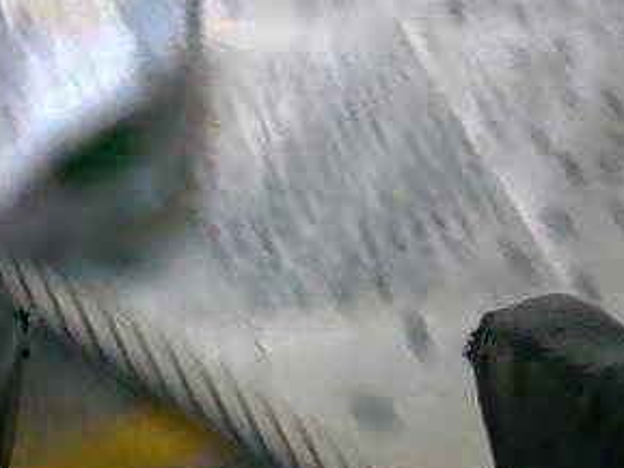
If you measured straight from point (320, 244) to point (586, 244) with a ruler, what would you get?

About 6.3 cm.

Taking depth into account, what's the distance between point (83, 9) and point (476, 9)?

About 11.5 cm.

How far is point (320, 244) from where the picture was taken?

About 18.6 cm.

